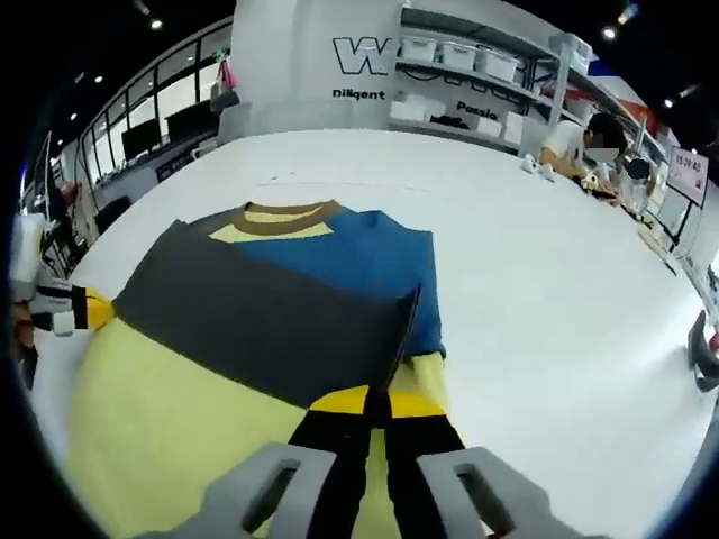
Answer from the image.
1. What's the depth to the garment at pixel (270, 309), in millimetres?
approx. 159 millimetres
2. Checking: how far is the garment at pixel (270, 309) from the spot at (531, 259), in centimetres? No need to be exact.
approx. 27 centimetres
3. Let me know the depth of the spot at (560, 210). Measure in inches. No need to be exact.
approx. 15 inches
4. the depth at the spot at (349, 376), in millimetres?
approx. 123 millimetres
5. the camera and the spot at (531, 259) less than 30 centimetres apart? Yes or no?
yes
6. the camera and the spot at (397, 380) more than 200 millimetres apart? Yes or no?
no
